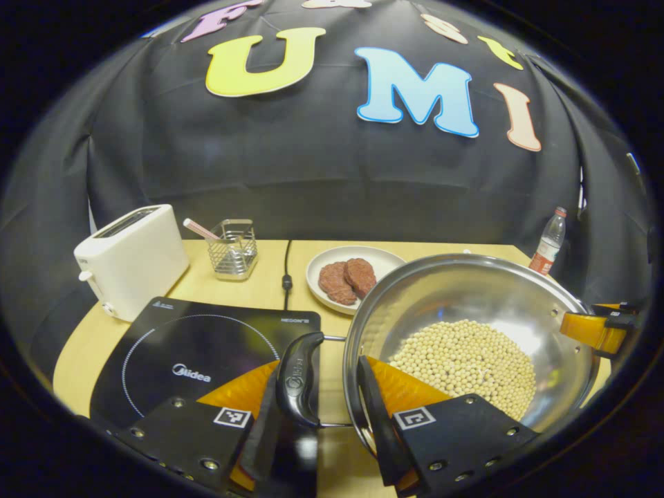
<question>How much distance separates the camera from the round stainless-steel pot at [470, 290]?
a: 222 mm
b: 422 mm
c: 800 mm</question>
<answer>a</answer>
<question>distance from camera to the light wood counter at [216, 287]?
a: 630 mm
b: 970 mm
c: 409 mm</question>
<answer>c</answer>
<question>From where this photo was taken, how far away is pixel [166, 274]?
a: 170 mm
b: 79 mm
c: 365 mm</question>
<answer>c</answer>
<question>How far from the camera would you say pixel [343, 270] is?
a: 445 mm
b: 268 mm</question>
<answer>a</answer>
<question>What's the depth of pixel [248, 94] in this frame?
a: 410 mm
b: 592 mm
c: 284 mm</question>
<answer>a</answer>
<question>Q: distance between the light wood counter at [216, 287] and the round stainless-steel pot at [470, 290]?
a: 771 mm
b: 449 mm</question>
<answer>b</answer>
